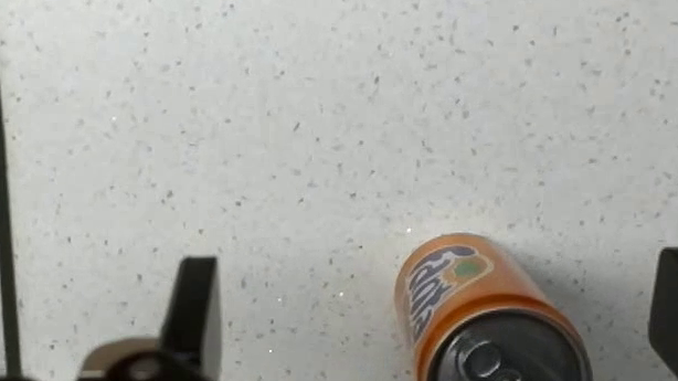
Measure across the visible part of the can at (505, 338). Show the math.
Physical size ≈ 5.1 cm
Edge pixels: (415, 370), (565, 317)
Size in pixels = √((565 - 415)² + (370 - 317)²) = 159 px
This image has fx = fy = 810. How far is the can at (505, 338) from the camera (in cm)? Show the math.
Depth = focal length × physical size / size in pixels = 810 × 5.1 / 159 = 26.0 cm
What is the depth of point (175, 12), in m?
0.35
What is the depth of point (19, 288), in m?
0.38
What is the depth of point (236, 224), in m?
0.36
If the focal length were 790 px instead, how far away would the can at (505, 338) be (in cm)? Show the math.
Depth = focal length × physical size / size in pixels = 790 × 5.1 / 159 = 25.3 cm
